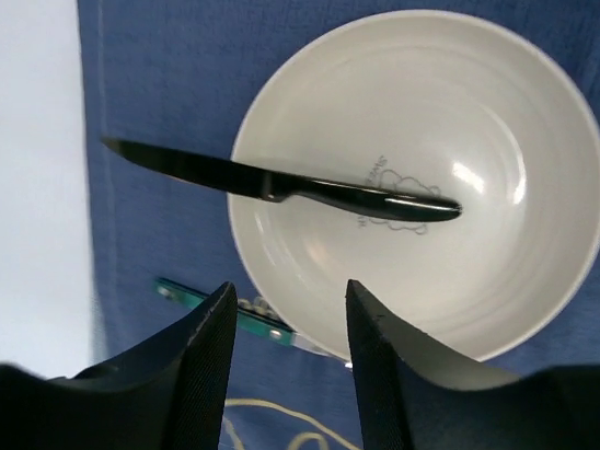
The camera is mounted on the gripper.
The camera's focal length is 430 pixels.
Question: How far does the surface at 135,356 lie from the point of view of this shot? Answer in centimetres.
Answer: Somewhere near 8 cm.

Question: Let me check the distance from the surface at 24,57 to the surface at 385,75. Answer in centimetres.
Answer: The distance is about 26 cm.

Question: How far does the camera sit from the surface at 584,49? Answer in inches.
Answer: Close to 8 in.

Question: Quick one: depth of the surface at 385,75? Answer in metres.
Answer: It's 0.24 m away.

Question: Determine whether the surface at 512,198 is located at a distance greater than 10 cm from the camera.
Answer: Yes

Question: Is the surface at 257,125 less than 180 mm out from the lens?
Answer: No

